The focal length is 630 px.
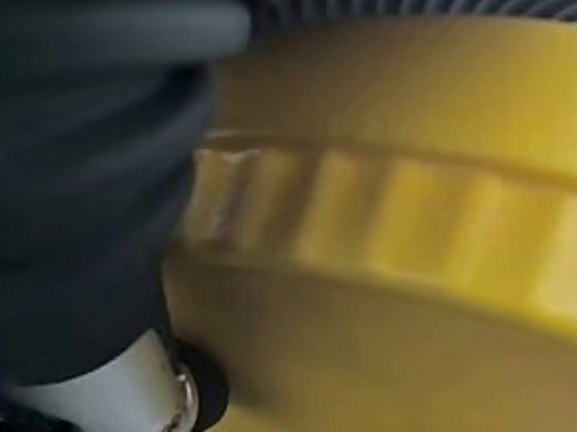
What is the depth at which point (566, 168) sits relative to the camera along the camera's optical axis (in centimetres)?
6.5

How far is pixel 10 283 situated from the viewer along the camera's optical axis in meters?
0.066

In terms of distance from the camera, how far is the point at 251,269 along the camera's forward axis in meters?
0.082

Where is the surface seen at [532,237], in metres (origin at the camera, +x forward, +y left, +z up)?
(0.064, -0.026, -0.002)

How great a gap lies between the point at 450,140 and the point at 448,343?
1.38 inches

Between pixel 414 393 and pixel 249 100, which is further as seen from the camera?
pixel 414 393

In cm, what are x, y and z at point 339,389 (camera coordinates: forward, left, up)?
(11.7, -1.0, -3.3)

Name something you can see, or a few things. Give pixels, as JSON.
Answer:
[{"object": "yellow dish", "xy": [576, 383]}]

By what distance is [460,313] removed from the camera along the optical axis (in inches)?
2.65

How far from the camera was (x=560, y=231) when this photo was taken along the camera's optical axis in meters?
0.063

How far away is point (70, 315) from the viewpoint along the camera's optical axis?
0.243 ft

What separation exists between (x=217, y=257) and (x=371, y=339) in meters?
0.031

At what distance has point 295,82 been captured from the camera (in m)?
0.083

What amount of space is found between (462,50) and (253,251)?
0.035 m

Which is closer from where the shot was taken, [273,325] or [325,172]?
[325,172]

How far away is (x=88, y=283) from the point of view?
71 millimetres

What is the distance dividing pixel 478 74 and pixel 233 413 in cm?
10.0
